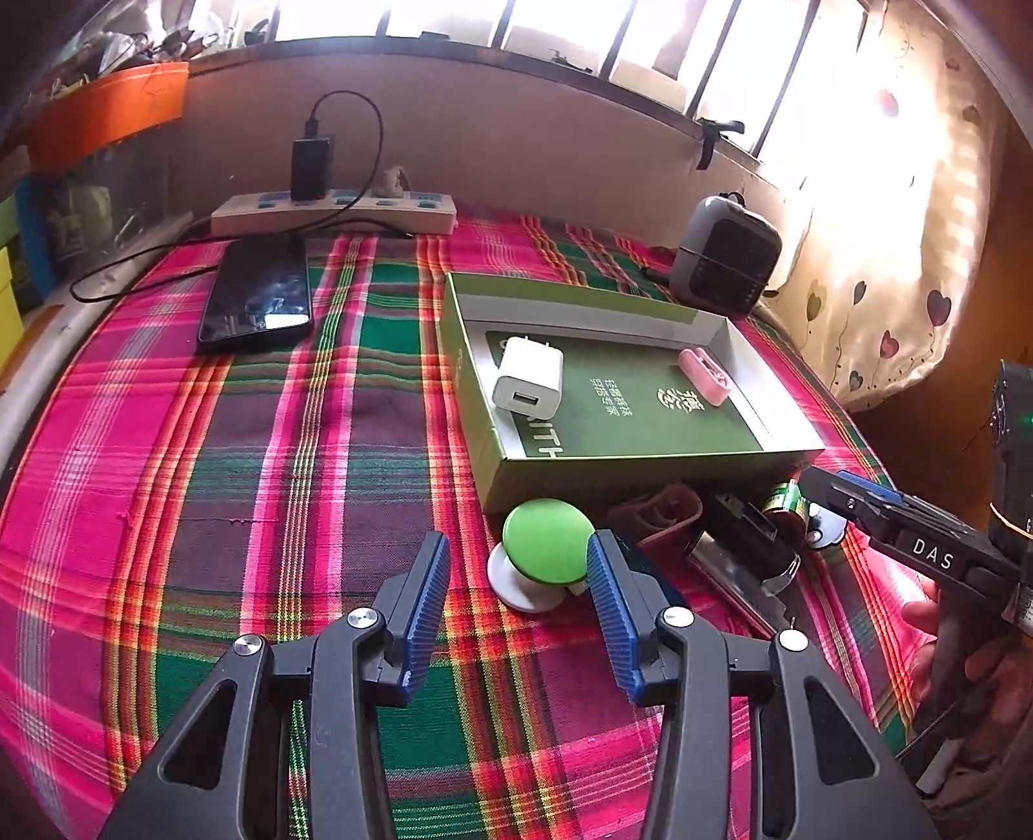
Prompt: Suppose someone at the camera is told the small red-capped bottle at pixel <784, 510> is leftward of the green disc. Were they told the truth?
Response: no

Prompt: Would it be correct to say the power strip sits farther from the lens than the white charger?
Response: yes

Prompt: If the camera faces along -z, as in OpenGL, which would have the larger z coordinate, the power strip or the green disc?
Response: the green disc

Prompt: After the wrist spins the camera half a turn around its viewing axis, where would the brown clip at pixel <659, 516> be relative to the black phone: right or left?
Response: left

Prompt: Moving straight from the camera at a steady speed, which of the green disc or the black phone would be reached later?
Response: the black phone

Prompt: Facing the camera, which way do I nudge the green disc so it gets nearer the small red-capped bottle at pixel <784, 510>, my right or left?
Response: left

